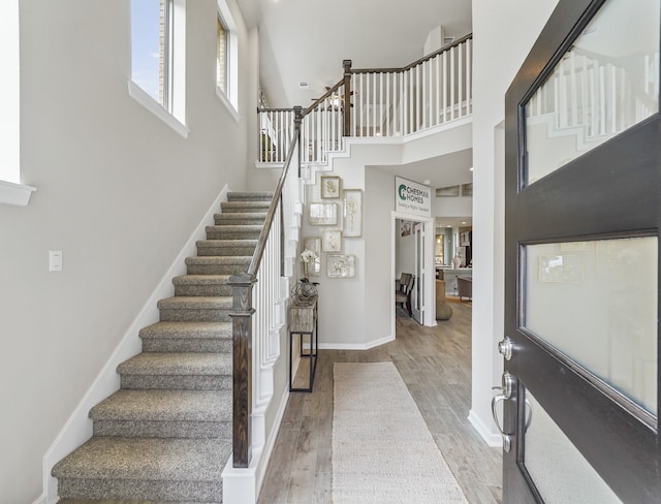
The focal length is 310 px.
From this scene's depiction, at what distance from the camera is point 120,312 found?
88.3 inches

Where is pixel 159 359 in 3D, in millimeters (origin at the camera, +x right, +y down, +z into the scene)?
(-1240, 783, 2240)

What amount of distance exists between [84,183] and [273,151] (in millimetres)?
4120

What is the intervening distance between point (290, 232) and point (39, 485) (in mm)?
2501

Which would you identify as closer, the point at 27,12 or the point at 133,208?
the point at 27,12

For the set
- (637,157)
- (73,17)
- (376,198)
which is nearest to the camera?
(637,157)

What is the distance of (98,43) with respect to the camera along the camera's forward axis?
2.02 meters

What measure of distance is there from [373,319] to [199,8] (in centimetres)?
452

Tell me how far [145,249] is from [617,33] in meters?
2.89

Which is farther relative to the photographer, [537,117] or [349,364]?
[349,364]

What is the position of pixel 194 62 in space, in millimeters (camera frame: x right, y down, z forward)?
(-1509, -2106, 3432)

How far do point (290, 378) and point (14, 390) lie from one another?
82.9 inches

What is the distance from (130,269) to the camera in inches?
92.7

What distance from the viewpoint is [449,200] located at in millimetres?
6836

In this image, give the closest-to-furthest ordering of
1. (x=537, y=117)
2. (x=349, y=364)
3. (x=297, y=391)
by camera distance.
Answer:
(x=537, y=117), (x=297, y=391), (x=349, y=364)

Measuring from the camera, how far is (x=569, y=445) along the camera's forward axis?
789 mm

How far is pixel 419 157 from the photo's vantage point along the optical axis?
13.5 ft

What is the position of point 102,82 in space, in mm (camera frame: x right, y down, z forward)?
(-1513, -1129, 2053)

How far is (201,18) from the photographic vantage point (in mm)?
3592

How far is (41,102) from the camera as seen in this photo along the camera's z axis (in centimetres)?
161

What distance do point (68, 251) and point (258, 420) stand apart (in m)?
1.48

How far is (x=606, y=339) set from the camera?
0.67 m

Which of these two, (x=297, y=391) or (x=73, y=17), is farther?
(x=297, y=391)
